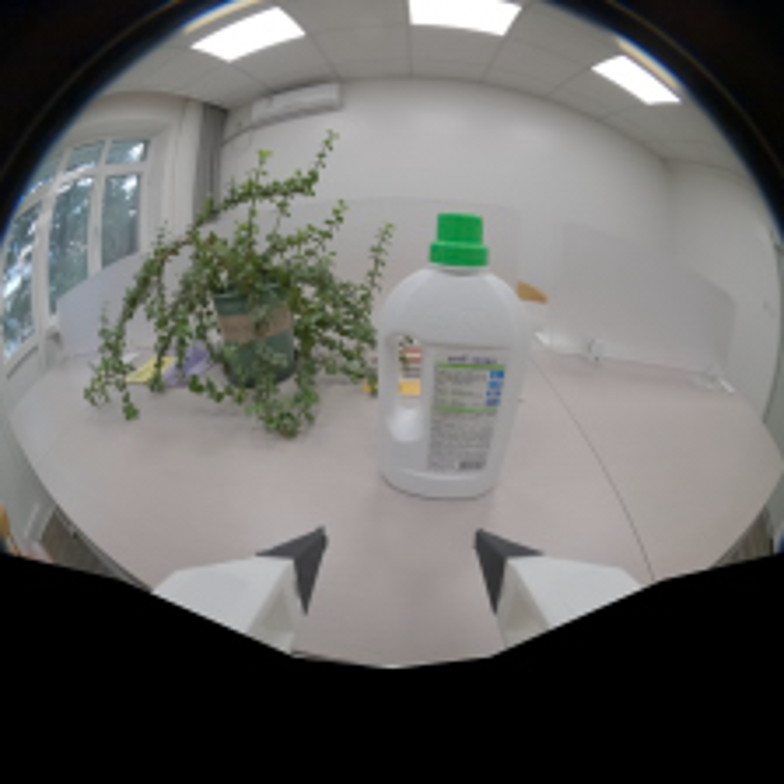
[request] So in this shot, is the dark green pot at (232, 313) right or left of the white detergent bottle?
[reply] Left
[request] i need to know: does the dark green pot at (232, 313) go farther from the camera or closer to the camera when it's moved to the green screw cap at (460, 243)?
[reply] Closer
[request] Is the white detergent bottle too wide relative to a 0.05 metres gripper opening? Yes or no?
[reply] Yes
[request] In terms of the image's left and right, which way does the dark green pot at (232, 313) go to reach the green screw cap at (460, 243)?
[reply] Right
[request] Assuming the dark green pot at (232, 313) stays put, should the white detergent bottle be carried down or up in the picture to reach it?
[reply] Up
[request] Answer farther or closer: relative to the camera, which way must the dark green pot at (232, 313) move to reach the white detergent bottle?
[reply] Closer
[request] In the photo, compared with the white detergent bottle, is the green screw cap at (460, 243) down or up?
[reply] Up
